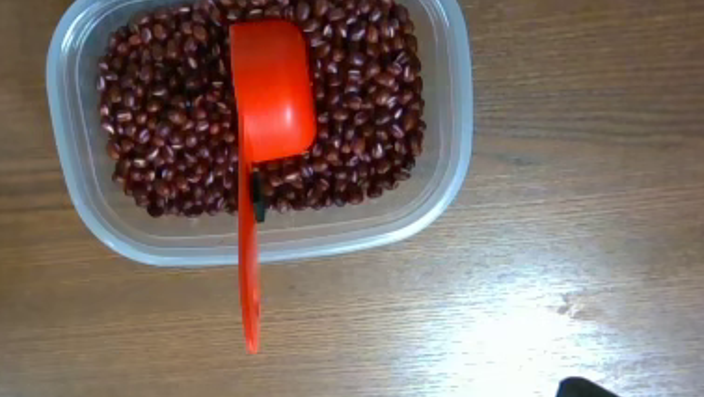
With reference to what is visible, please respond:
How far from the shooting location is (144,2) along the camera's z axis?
0.223m

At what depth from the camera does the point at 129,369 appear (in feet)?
1.089

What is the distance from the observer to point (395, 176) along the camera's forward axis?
0.863 feet

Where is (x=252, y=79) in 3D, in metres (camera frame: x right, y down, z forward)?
(-0.038, -0.046, 0.227)

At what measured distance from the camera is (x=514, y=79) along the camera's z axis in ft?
1.021

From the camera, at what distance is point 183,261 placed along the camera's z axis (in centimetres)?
24.5

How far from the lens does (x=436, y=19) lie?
0.227 m

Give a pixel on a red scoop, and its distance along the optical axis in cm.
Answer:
(272, 92), 22.9 cm

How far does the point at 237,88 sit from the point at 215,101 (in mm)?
23

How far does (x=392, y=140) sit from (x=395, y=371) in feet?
0.499

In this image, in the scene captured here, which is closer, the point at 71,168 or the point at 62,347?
the point at 71,168

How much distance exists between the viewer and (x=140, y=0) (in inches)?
8.64

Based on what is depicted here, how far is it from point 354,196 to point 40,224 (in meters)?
0.172

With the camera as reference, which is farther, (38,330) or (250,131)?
(38,330)

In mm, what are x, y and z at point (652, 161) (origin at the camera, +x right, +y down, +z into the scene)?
(151, -19, 332)

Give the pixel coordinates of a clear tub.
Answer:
(449, 34)

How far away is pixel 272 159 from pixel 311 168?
0.066 feet

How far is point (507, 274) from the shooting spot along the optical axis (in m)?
0.341
